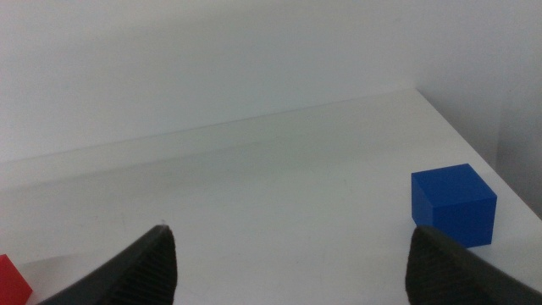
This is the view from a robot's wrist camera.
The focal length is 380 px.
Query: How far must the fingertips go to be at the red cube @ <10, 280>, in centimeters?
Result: Approximately 34.4cm.
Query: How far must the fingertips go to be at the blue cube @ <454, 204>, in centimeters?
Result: Approximately 21.5cm.
